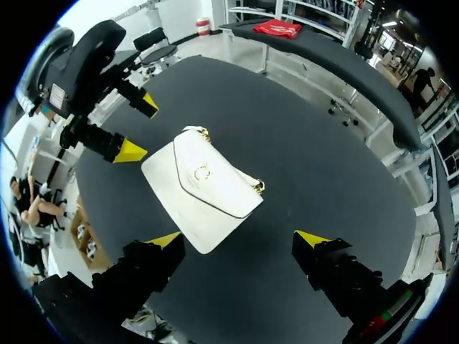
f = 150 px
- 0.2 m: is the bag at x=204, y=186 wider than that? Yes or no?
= No
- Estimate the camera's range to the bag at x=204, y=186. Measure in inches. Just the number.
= 9.2
